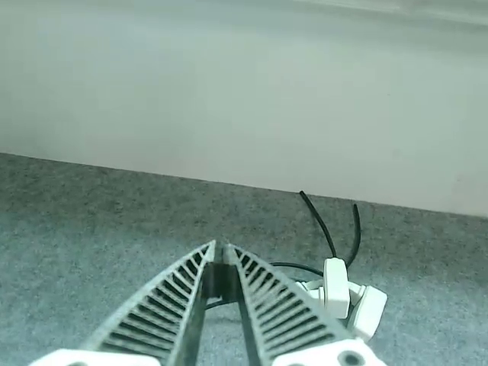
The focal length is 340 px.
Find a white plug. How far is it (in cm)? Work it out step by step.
Position in the image: (336, 284)
Opposite edges: (324, 288), (349, 287)
Size in pixels = √((349 − 324)² + (288 − 287)²) = 25 px
True size ≈ 2.1 cm
Depth = focal length × true size / size in pixels = 340 × 2.1 / 25 = 28.6 cm
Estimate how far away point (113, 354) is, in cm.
7.1
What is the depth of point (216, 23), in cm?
31.9
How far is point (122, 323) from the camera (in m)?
0.081
